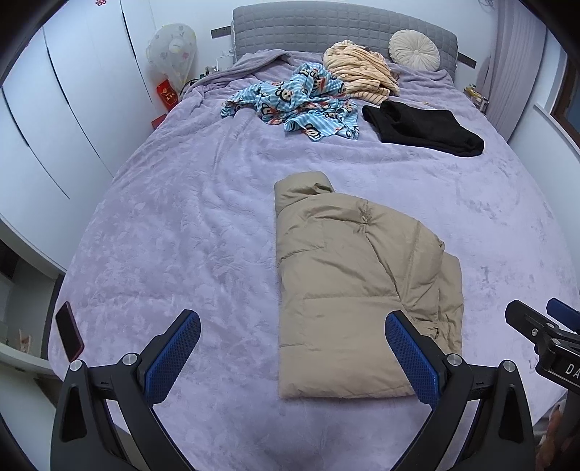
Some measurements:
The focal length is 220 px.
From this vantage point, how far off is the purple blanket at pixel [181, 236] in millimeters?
453
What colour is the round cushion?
The round cushion is cream.
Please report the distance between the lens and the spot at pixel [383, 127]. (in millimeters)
606
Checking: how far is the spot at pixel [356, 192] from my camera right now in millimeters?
504
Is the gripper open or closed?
Open
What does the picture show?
A gripper is held over a bed with several pieces of fabric, a round cushion and a phone on it.
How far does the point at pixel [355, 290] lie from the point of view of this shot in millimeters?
277
